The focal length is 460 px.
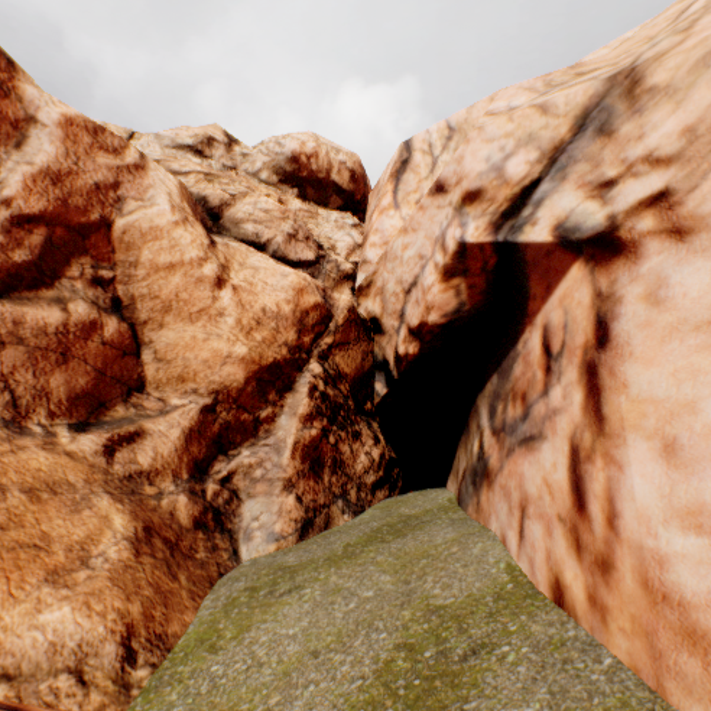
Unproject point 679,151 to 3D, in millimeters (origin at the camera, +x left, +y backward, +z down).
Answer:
(-3094, -4419, -1948)

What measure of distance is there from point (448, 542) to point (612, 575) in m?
3.26

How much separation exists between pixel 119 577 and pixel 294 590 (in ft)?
7.77

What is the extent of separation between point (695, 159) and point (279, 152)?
426 inches

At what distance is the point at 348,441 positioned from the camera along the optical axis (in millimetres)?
10544

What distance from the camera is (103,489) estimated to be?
22.4 feet

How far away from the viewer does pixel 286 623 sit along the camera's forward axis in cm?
597

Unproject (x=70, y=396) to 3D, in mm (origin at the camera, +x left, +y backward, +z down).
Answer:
(4377, -7125, 636)

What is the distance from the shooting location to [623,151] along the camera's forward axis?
17.2 ft

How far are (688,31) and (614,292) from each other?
11.3ft

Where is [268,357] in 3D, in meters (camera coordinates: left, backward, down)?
(1.71, -9.06, 0.05)

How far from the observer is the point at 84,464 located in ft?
22.4

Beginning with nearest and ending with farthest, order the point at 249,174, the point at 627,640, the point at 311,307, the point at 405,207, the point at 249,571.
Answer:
the point at 627,640 → the point at 249,571 → the point at 311,307 → the point at 405,207 → the point at 249,174

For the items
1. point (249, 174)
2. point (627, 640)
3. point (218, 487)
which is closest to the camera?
point (627, 640)

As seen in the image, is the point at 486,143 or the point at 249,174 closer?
the point at 486,143

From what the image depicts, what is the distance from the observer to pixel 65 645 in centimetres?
503

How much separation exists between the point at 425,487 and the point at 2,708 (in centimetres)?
1029

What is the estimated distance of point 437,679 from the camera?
433 cm

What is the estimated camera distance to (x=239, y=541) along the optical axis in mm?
8565

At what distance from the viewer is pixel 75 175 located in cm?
751

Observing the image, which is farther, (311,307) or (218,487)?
(311,307)

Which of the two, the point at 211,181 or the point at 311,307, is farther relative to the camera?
the point at 211,181

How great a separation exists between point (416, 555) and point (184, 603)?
3.48 m
